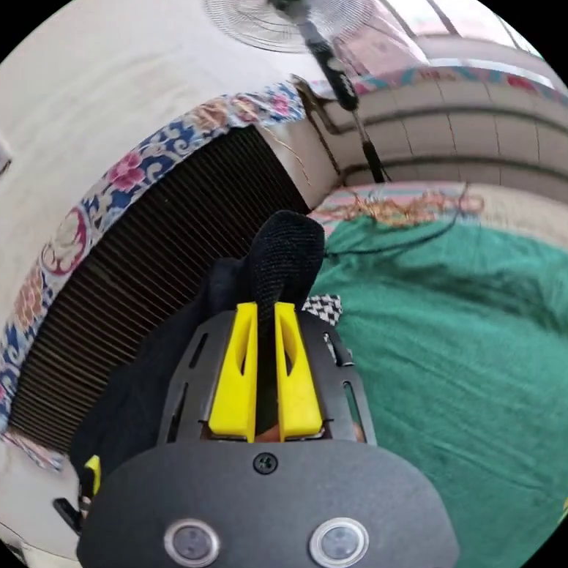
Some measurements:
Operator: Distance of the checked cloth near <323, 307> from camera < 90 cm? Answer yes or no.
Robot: yes
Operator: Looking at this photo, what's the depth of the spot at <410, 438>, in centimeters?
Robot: 22.7 cm
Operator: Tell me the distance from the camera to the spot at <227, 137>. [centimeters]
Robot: 56.8 cm
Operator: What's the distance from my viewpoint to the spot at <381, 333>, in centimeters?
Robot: 37.3 cm
